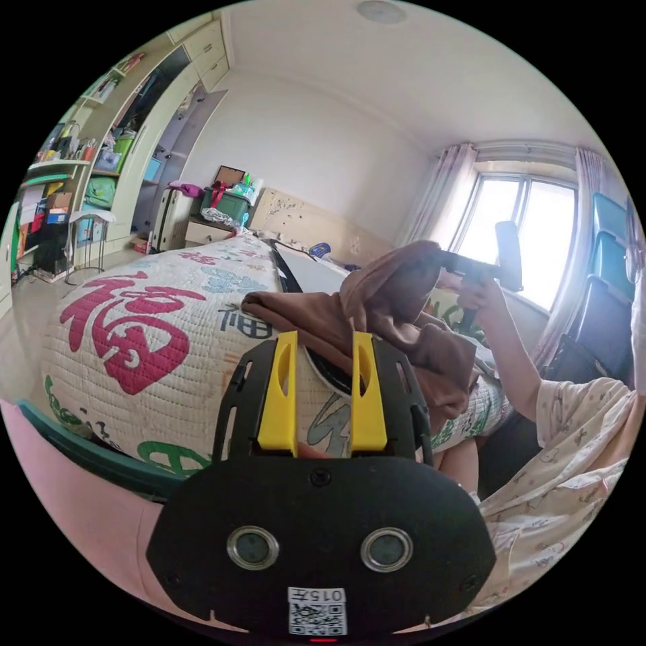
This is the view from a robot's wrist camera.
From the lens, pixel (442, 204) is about 220.3cm away.
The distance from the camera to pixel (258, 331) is 33.7cm.
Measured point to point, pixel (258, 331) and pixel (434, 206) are 334.7cm apart.
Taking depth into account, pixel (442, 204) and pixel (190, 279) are 332.3cm apart.
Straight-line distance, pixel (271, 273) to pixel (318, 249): 239.1cm.
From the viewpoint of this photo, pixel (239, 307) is 38.4cm away.
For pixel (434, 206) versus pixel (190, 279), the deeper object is pixel (434, 206).
